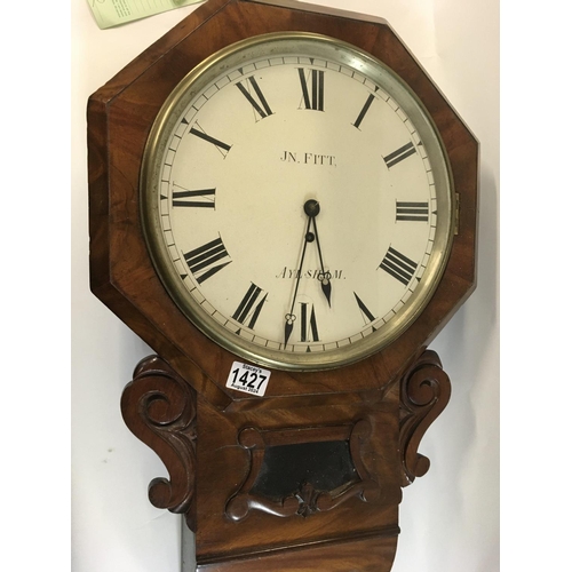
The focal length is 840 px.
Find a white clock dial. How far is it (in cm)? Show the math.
Location: (298, 203)
Opposite edges: (249, 40), (343, 363)
Span in pixels = √((343 - 249)² + (363 - 40)²) = 336 px
Actual span ≈ 33.5 cm
Distance = focal length · actual span / span in pixels = 840 · 33.5 / 336 = 83.8 cm
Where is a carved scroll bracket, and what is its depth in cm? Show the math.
Location: (165, 429)
Opposite edges: (149, 358), (190, 527)
Span in pixels = √((190 - 149)² + (527 - 358)²) = 174 px
Actual span ≈ 17.0 cm
Distance = focal length · actual span / span in pixels = 840 · 17.0 / 174 = 82.1 cm
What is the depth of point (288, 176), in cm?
83.9
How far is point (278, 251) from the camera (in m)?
0.837
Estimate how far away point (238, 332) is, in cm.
82.2
